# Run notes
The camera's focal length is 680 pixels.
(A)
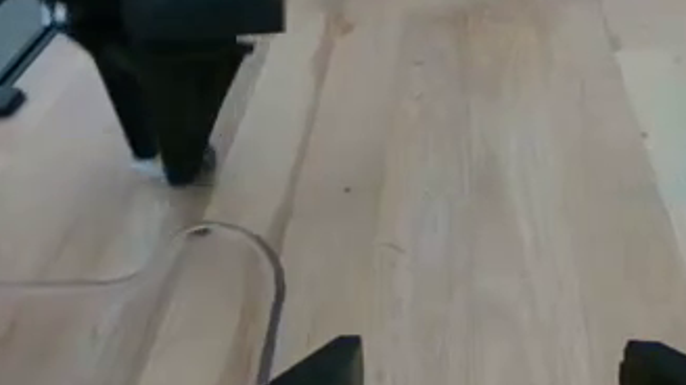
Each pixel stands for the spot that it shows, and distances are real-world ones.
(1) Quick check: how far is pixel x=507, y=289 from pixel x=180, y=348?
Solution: 14.5 centimeters.
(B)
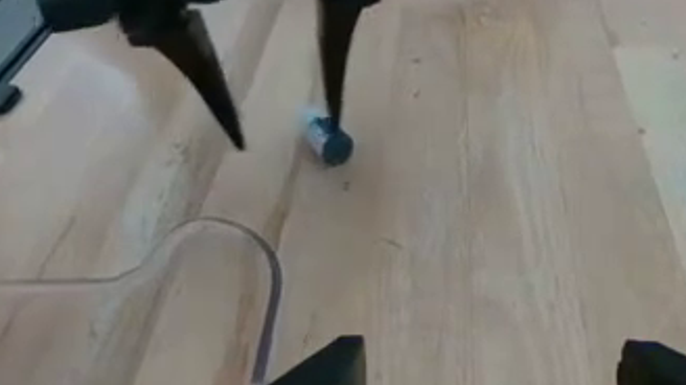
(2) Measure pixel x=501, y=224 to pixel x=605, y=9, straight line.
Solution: 23.3 centimeters.
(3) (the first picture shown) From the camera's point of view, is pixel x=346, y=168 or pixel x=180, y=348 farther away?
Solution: Pixel x=346, y=168.
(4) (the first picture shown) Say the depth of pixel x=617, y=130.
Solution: 36.5 centimeters.
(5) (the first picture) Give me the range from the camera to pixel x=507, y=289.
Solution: 29.2 centimeters.
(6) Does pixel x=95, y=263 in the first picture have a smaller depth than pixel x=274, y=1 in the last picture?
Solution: Yes.
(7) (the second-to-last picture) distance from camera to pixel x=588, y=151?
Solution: 35.5 centimeters.
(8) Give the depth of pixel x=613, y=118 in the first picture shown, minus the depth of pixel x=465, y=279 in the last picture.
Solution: 7.5 centimeters.
